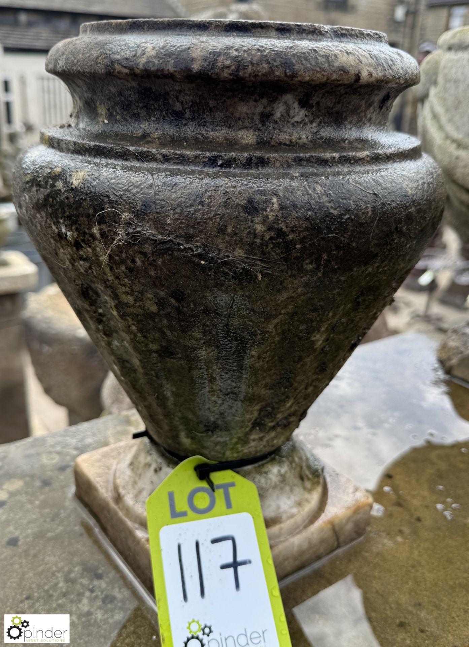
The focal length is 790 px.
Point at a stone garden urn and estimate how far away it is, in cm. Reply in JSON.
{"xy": [227, 244], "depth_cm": 47.4}
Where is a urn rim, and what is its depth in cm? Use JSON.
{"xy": [232, 28], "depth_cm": 50.3}
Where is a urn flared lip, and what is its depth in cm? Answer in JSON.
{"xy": [232, 52], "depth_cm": 47.8}
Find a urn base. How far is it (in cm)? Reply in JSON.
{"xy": [284, 532], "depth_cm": 64.1}
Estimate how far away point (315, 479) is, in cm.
68.9
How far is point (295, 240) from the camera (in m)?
0.480
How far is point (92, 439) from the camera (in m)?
0.840
